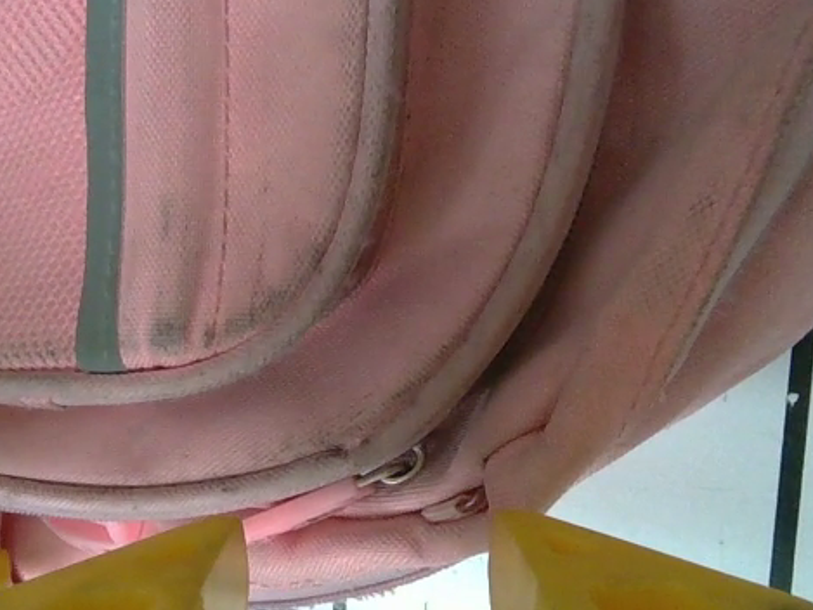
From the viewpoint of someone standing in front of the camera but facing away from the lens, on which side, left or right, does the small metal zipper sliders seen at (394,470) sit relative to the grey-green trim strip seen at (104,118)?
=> Right.
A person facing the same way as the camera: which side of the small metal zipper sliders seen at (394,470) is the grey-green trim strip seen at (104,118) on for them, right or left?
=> Left.
